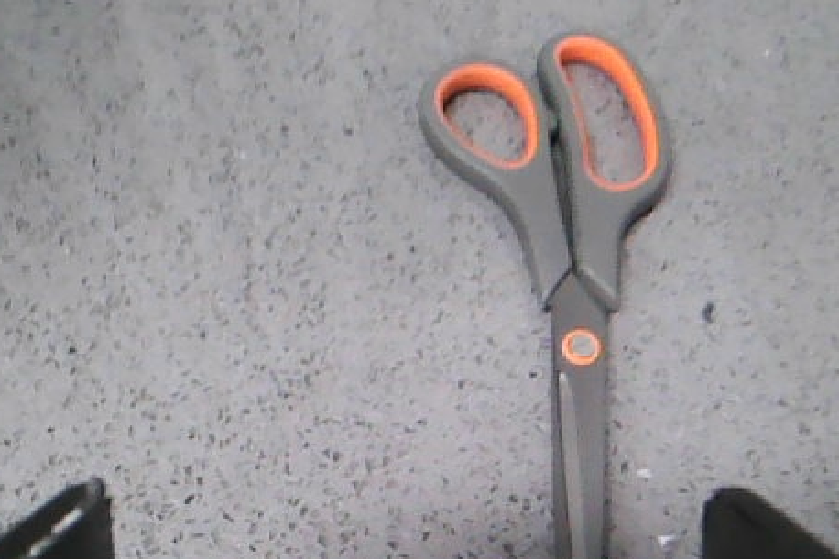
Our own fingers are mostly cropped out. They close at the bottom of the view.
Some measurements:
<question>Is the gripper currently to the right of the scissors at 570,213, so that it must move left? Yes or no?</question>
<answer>no</answer>
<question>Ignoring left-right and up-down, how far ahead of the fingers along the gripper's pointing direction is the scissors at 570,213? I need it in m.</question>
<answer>0.171</answer>
